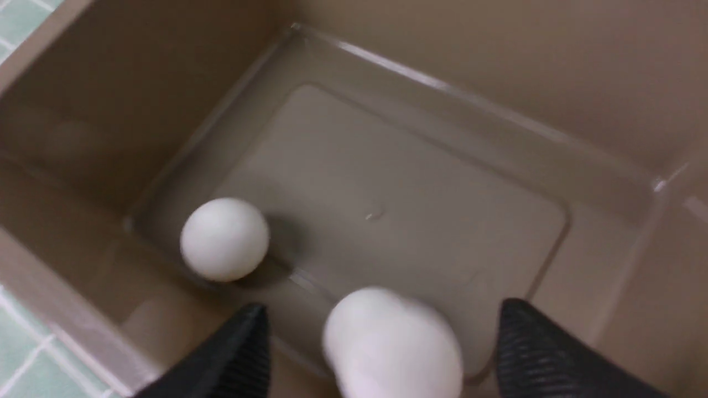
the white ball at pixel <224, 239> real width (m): 0.040
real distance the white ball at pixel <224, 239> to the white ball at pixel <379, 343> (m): 0.086
